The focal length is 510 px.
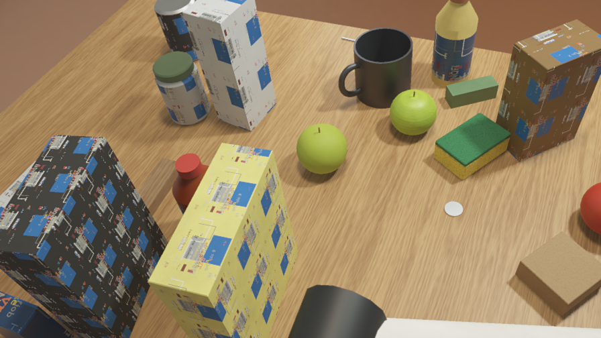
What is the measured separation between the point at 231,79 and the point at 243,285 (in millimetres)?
354

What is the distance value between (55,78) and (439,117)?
28.50 inches

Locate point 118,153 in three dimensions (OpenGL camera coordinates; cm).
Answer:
(-29.6, 2.5, -82.7)

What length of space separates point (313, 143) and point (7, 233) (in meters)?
0.381

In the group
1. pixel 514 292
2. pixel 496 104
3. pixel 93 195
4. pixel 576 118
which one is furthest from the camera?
pixel 496 104

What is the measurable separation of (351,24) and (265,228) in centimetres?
219.0

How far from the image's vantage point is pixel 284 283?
62.3cm

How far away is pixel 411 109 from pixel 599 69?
237mm

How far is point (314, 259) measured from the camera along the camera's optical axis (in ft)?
2.151

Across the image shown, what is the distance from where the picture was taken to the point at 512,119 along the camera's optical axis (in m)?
0.691

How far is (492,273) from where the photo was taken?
0.613 m

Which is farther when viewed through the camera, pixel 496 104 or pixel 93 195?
pixel 496 104

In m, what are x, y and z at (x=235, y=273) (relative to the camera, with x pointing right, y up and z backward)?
(-0.060, -0.096, -0.466)

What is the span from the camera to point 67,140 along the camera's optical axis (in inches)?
21.51

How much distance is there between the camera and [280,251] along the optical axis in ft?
1.927

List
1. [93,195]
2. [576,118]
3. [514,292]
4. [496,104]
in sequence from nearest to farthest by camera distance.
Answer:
[93,195] → [514,292] → [576,118] → [496,104]

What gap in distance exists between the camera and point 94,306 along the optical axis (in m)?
0.542

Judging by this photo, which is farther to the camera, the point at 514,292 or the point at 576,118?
the point at 576,118

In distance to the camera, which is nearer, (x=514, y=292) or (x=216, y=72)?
(x=514, y=292)

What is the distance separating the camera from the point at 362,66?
0.773 metres

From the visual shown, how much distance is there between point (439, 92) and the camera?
82.6 cm

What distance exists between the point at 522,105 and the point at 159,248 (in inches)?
20.17

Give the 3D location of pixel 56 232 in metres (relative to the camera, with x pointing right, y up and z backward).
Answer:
(-0.229, -0.059, -0.476)
